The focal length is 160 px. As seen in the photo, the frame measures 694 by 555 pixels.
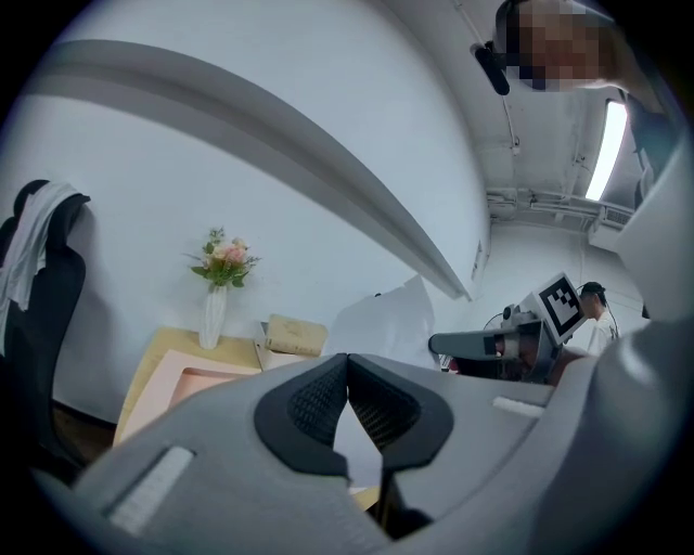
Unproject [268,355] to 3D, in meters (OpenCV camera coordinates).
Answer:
(-0.238, 0.236, 0.433)

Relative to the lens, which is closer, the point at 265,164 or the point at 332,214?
the point at 265,164

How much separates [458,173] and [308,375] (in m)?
1.713

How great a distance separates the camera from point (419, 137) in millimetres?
698

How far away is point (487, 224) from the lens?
2.349 m

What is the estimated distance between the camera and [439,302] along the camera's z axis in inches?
69.43

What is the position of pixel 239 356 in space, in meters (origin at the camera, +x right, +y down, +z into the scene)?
(-0.365, 0.268, 0.457)

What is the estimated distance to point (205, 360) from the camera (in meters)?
0.300

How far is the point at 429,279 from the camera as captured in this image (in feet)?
4.703

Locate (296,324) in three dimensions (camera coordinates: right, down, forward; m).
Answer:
(-0.191, 0.179, 0.577)

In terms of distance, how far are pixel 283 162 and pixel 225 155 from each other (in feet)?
0.666

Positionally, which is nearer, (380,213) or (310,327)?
(310,327)

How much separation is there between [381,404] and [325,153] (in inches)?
27.27

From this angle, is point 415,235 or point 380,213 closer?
point 380,213

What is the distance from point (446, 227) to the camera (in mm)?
1075

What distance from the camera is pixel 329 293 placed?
2.504 feet

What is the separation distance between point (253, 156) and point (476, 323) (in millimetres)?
3556

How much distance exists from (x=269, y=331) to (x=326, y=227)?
1.512 feet

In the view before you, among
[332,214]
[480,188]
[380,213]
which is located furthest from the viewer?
[480,188]

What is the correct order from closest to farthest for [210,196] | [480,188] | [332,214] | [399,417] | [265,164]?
[399,417] → [210,196] → [265,164] → [332,214] → [480,188]

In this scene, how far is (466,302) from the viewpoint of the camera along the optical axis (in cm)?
259.1

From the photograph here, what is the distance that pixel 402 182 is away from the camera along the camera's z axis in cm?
67.1

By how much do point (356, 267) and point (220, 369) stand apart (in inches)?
27.00
